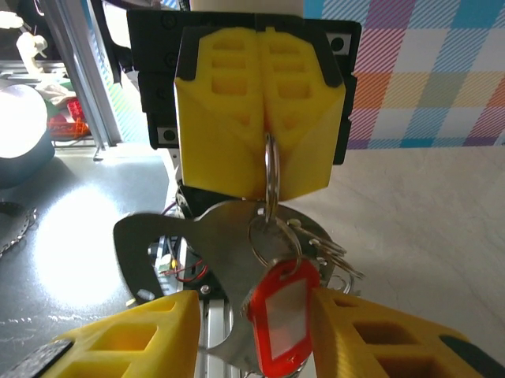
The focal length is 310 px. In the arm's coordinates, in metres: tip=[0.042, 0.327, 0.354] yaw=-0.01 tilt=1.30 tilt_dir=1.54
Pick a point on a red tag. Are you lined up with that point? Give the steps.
Red tag: pixel (278, 314)
Going straight down, the gripper lands at: (253, 306)
Error right in the picture ≈ 0.006 m
Error up in the picture ≈ -0.003 m
Picture right, in the arm's axes = (cos(yaw), sin(yaw)) = (cos(-0.01), sin(-0.01)) = (1.000, -0.010)
Picture up, in the arm's axes = (-sin(yaw), cos(yaw)) = (0.010, 1.000)
Move = error right × picture right + error up × picture up = 0.006 × (1.000, -0.010) + (-0.003) × (0.010, 1.000) = (0.006, -0.003) m
Target = tip + move = (0.042, 0.327) + (0.006, -0.003) = (0.048, 0.324) m
Distance to move = √(0.006² + (-0.003)²) = 0.007 m
Lined up (within 0.02 m)? 0.007 < 0.02, so yes
